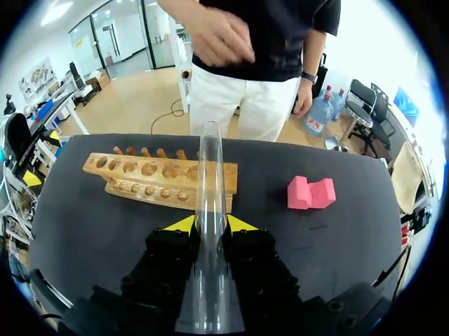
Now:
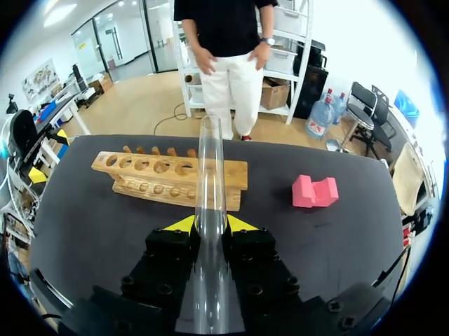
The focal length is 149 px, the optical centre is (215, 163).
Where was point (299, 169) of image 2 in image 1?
[295, 169]
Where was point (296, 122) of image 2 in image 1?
[294, 119]
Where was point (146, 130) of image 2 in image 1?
[143, 127]
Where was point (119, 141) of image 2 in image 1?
[112, 141]
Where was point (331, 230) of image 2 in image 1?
[327, 233]
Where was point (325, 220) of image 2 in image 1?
[322, 223]
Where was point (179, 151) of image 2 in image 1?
[168, 152]
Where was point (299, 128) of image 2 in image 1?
[298, 125]
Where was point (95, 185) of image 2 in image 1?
[89, 186]
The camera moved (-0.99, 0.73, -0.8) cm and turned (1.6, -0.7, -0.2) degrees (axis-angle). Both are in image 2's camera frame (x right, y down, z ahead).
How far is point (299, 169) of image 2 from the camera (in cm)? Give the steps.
Same point in image 1: (295, 169)
Lens distortion: too large to triangulate
Depth by eye ≈ 26.9 cm
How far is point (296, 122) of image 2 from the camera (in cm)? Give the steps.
Same point in image 1: (294, 119)
Lens distortion: too large to triangulate
Depth by eye ≈ 152.1 cm
